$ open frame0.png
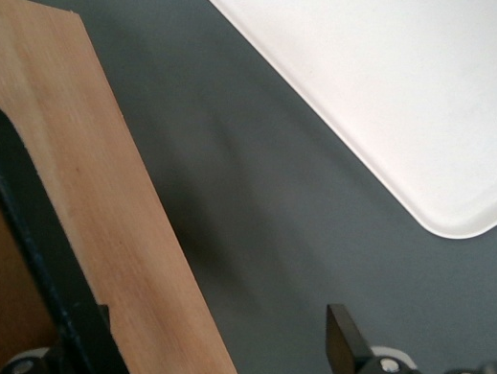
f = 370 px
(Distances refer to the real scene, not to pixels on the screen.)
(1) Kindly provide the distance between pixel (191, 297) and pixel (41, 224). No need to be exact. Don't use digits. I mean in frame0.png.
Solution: five inches
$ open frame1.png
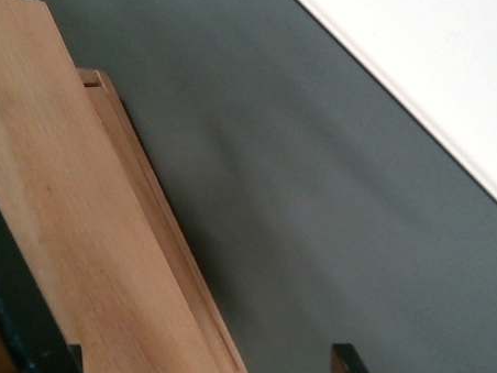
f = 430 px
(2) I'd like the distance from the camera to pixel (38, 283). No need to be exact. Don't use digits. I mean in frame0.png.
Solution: four inches
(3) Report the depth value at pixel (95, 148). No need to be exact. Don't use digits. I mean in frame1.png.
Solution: eight inches
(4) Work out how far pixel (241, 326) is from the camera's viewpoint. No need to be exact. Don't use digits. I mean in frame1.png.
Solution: sixteen inches
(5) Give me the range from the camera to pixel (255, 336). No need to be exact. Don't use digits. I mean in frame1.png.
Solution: sixteen inches
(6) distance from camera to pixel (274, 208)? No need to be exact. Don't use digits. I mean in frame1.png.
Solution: fifteen inches
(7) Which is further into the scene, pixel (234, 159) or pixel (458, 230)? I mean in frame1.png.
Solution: pixel (234, 159)
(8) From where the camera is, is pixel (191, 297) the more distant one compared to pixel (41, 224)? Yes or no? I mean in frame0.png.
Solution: yes
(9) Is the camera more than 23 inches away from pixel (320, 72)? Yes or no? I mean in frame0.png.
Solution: no
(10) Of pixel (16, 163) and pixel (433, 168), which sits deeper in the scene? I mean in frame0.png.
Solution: pixel (433, 168)
